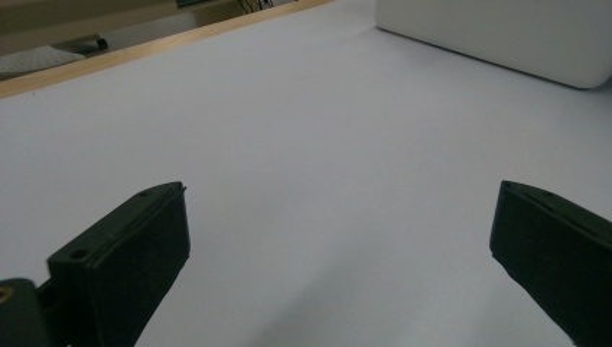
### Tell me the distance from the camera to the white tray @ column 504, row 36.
32.1cm

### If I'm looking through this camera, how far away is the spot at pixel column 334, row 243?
17.5cm

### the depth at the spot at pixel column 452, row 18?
34.6cm

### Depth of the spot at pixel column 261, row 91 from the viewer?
29.7cm

